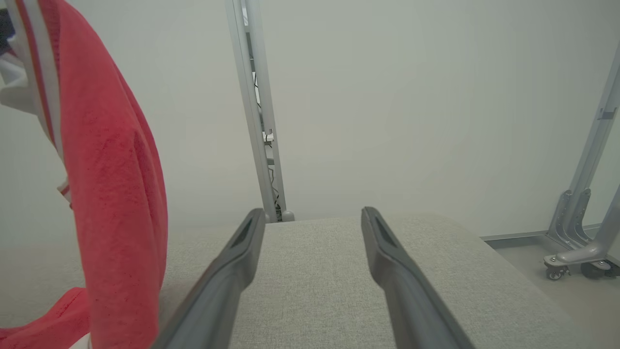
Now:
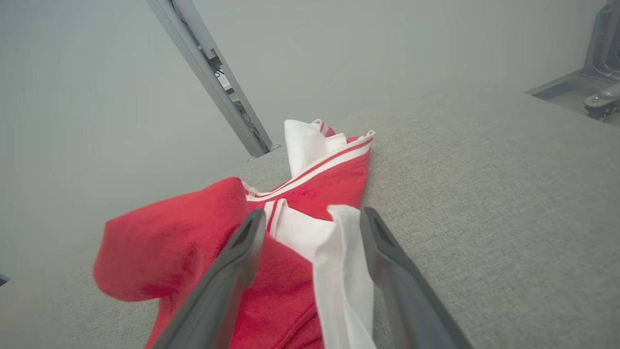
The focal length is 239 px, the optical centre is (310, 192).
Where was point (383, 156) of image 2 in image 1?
hidden
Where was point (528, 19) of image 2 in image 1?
[507, 183]
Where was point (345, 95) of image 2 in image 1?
[357, 193]
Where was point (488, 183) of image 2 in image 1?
[447, 303]
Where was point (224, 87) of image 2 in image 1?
[268, 158]
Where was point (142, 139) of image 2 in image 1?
[183, 171]
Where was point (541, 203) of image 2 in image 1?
[476, 326]
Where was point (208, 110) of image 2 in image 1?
[247, 168]
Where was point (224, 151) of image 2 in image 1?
[244, 202]
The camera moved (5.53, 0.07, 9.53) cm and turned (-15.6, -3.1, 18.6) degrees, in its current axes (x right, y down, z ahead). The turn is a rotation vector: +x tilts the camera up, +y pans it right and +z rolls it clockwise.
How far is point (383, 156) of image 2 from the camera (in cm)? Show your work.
In image 1: hidden, so can't triangulate
Estimated depth ≈ 23.8 cm
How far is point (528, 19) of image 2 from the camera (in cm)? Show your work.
In image 1: (507, 183)
Lens distortion: too large to triangulate
Estimated depth ≈ 55.4 cm
